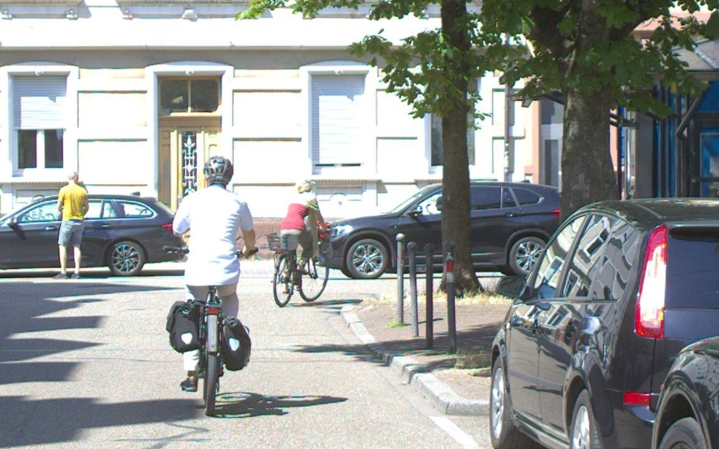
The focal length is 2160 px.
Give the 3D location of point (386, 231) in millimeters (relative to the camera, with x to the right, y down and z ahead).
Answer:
(434, 116, 35319)

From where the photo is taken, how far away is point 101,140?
4333cm

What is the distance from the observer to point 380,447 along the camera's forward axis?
536 inches

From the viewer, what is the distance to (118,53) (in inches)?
1706

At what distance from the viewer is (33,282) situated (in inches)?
1350

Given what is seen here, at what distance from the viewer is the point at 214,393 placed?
1556 centimetres

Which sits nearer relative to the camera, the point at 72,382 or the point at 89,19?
the point at 72,382

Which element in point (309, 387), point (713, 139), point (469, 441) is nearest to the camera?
point (469, 441)

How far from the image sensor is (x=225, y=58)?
1711 inches

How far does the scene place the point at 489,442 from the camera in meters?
14.1

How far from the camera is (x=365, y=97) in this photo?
4390 cm

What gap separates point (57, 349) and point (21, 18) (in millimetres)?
22322

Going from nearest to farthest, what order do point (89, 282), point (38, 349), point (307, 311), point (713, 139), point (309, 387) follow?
1. point (309, 387)
2. point (38, 349)
3. point (713, 139)
4. point (307, 311)
5. point (89, 282)

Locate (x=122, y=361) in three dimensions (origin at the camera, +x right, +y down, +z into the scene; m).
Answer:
(-2.21, 1.28, 20.21)

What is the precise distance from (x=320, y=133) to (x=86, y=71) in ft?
15.9

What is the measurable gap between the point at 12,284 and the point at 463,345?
46.2 ft

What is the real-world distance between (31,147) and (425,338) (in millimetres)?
21860

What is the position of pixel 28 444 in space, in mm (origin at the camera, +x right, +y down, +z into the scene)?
(-2090, 1383, 13613)

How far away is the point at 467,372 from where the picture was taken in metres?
17.9

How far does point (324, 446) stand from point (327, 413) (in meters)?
2.06

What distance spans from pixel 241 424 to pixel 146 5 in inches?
1149

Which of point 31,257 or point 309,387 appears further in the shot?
point 31,257

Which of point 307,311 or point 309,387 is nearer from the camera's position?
point 309,387
